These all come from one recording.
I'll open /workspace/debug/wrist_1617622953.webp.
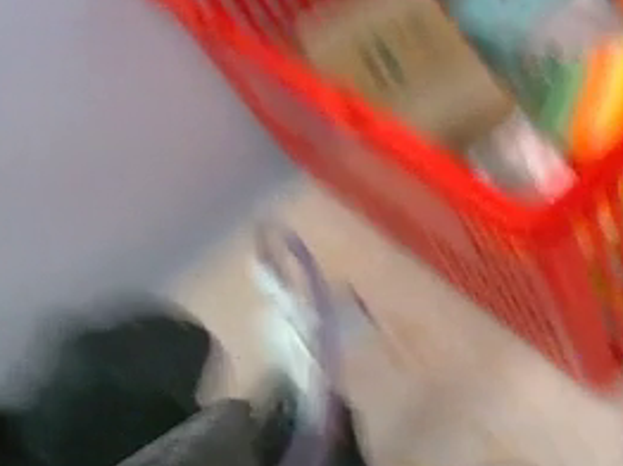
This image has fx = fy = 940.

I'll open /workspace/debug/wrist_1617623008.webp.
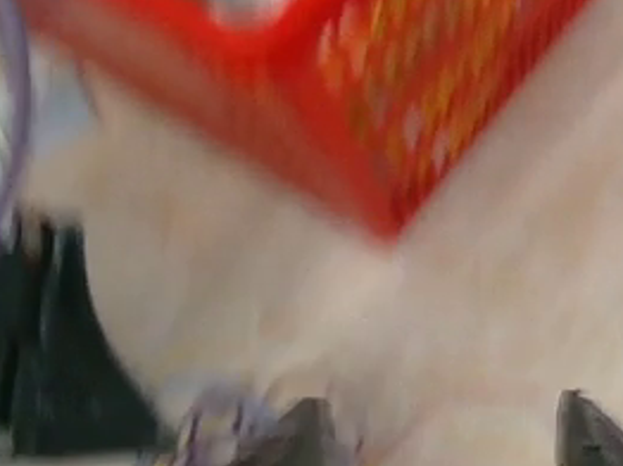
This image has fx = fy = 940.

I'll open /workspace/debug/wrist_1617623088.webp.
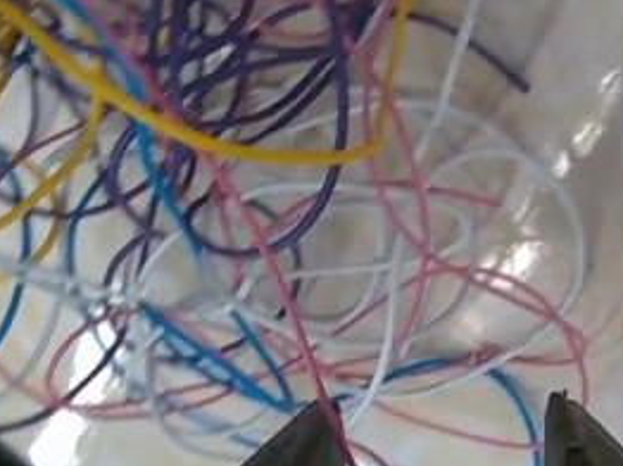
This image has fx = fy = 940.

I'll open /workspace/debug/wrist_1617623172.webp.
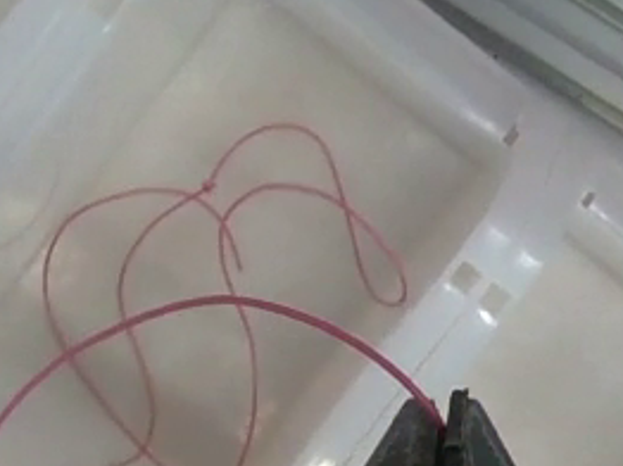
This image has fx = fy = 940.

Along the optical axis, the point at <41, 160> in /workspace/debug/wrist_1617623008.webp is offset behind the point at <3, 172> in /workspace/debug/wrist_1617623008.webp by 32.9 cm.
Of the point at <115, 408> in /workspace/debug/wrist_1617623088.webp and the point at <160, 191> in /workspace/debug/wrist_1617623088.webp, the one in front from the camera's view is the point at <160, 191> in /workspace/debug/wrist_1617623088.webp.
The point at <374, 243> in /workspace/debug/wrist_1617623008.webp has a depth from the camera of 58.7 cm.
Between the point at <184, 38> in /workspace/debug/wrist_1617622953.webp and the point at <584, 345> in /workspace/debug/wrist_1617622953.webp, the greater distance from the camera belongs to the point at <184, 38> in /workspace/debug/wrist_1617622953.webp.
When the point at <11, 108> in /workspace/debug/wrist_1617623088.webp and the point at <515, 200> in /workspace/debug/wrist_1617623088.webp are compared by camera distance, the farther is the point at <11, 108> in /workspace/debug/wrist_1617623088.webp.
